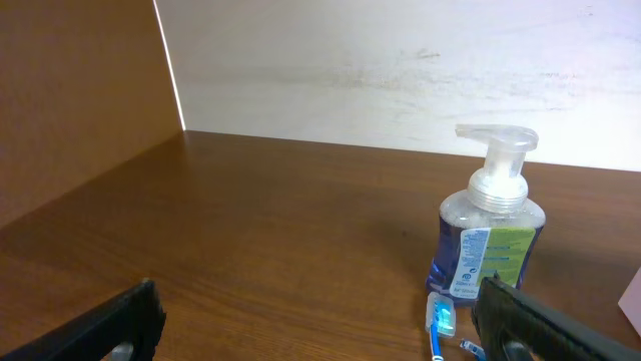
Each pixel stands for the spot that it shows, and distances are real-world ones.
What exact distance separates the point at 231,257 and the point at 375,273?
0.163 metres

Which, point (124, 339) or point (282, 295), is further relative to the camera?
point (282, 295)

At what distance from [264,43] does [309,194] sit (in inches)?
12.57

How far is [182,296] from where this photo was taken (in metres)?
0.326

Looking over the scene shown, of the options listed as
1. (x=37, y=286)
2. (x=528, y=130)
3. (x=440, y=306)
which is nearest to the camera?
(x=528, y=130)

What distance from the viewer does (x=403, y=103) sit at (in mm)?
587

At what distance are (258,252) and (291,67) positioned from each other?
0.385 meters

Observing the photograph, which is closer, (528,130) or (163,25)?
(528,130)

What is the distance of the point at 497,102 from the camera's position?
1.761 feet

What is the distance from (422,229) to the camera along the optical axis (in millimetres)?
409

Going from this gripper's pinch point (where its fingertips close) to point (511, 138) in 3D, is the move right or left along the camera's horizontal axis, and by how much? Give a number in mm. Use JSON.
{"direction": "right", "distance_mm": 135}

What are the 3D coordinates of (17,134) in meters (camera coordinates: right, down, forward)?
(-0.431, -0.066, 0.457)

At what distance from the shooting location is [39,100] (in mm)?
478

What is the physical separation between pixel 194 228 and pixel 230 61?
38.1cm

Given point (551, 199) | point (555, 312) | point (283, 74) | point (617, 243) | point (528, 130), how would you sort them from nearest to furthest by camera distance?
point (555, 312) < point (528, 130) < point (617, 243) < point (551, 199) < point (283, 74)

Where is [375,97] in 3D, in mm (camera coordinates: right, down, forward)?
(99, -153, 598)

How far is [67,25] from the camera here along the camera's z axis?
0.504 metres

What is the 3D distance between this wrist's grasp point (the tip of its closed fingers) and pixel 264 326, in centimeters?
22.5

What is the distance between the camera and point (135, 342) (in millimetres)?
82

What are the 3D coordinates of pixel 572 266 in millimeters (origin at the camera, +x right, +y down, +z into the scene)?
(269, 91, 344)

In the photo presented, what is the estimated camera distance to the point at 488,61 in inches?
20.24

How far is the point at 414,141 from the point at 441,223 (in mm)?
364

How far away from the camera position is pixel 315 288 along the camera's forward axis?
1.081ft

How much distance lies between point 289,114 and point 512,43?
1.329 ft

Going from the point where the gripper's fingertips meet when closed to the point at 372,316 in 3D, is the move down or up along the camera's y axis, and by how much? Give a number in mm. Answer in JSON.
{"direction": "down", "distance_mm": 90}

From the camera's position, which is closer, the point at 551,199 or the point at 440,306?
the point at 440,306

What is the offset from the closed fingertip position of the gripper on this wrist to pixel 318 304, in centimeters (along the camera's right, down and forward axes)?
(-0.1, 8.4, 21.6)
